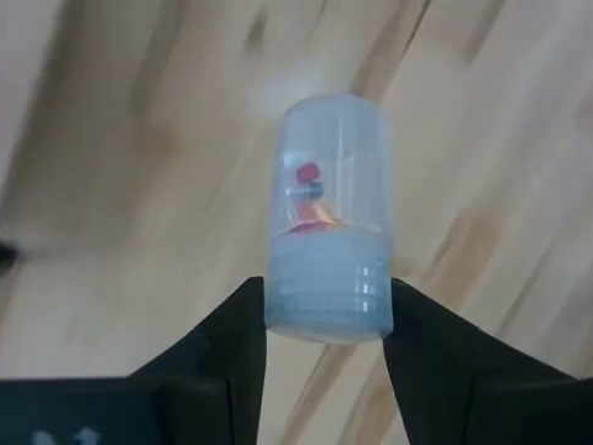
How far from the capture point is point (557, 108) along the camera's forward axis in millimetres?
283

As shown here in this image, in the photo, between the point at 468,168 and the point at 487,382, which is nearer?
the point at 487,382

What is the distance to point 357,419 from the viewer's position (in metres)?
0.319

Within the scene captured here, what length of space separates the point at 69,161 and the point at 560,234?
347 millimetres

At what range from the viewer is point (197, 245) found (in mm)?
248

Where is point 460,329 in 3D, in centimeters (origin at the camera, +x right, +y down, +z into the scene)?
(3.1, 2.0, 7.5)

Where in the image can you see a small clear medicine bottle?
(330,186)

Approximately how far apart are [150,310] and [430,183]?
0.668 feet

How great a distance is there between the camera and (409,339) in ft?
0.269

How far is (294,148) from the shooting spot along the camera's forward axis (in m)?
0.098

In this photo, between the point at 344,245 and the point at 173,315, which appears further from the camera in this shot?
the point at 173,315

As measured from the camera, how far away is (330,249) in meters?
0.086

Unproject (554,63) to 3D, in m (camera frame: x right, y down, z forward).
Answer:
(0.173, -0.107, 0.272)

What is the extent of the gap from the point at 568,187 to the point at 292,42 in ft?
0.766

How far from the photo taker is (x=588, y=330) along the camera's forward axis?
13.87 inches

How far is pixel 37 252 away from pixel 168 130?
104mm

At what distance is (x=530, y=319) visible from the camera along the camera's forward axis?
332mm
